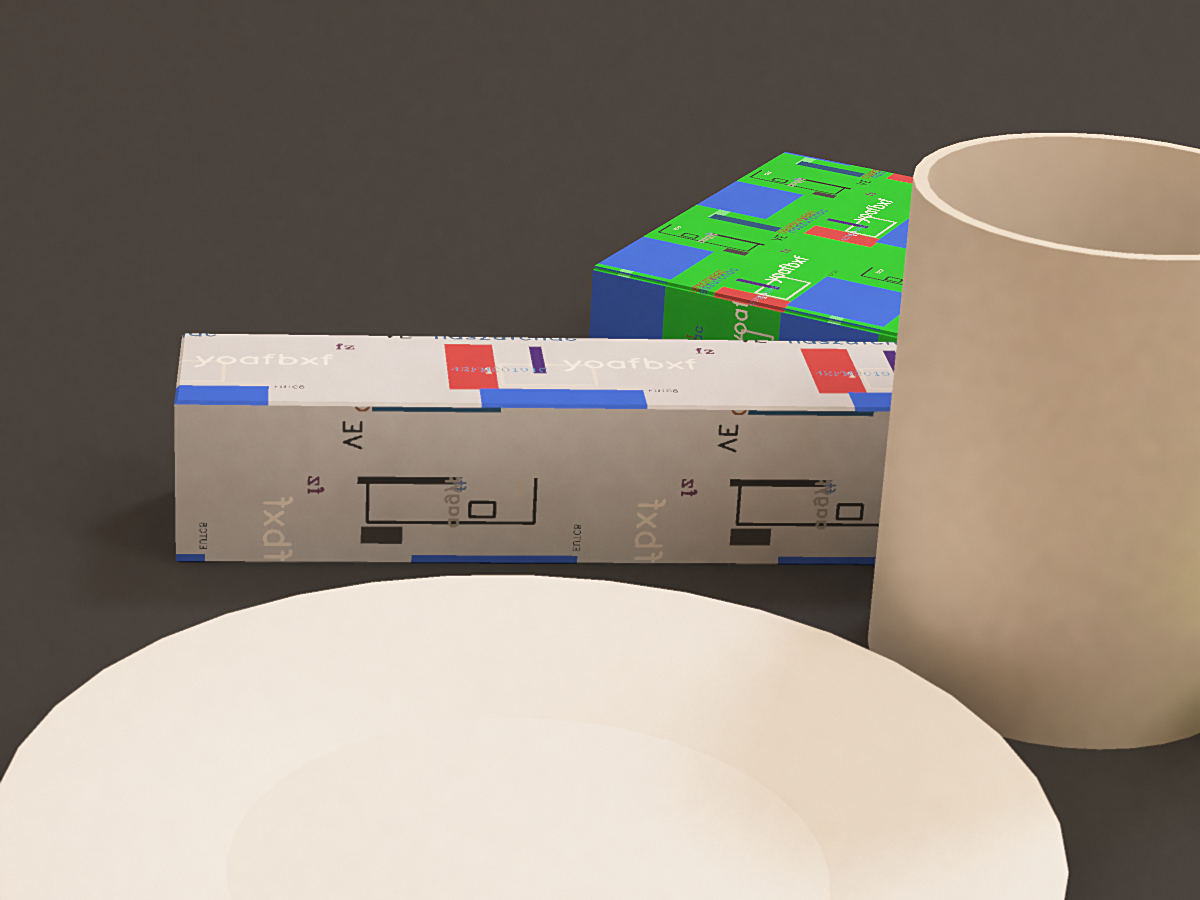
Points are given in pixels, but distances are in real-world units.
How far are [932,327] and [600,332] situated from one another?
21.1 cm

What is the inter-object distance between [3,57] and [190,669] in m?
0.524

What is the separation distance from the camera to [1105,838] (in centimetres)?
57.5

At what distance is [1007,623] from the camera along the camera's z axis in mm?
602

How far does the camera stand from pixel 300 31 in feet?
3.653

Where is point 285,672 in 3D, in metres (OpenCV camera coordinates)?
(-0.067, 0.047, 0.598)

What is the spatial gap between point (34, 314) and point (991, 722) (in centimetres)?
33.6

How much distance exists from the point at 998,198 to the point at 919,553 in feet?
0.286

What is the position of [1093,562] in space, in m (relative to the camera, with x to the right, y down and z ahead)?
(0.104, 0.024, 0.591)

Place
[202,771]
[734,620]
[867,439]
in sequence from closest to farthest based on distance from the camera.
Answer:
[202,771] < [734,620] < [867,439]

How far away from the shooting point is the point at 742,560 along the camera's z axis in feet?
2.243

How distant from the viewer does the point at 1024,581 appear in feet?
1.958

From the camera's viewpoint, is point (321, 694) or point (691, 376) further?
point (691, 376)

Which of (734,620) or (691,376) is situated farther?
(691,376)

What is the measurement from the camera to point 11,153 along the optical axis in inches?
37.50

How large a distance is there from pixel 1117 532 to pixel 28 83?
0.563 m

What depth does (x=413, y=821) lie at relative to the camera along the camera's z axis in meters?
0.560

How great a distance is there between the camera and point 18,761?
549mm

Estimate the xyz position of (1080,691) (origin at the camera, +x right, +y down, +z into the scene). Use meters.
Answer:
(0.103, 0.052, 0.604)

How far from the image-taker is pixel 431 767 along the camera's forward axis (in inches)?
22.82

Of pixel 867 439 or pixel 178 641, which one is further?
pixel 867 439

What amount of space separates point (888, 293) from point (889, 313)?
1.6cm

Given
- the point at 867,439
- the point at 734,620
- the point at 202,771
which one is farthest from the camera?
the point at 867,439
